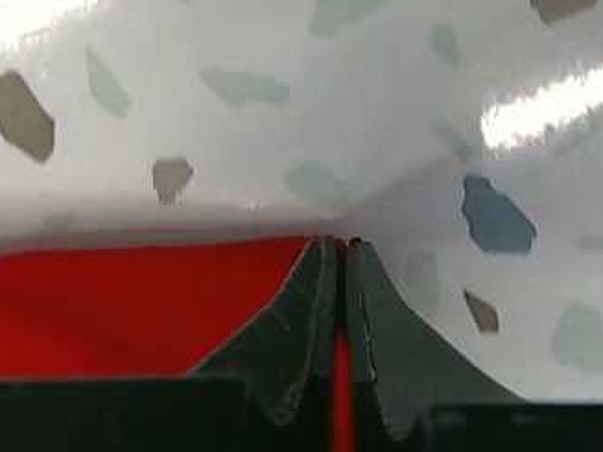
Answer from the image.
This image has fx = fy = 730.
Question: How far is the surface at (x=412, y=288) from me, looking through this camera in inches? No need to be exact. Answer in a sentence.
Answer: Its depth is about 6 inches.

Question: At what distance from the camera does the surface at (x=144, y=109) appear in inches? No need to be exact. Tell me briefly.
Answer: Estimated at 6 inches.

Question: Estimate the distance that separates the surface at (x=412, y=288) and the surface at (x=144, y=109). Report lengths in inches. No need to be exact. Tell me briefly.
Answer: roughly 3 inches

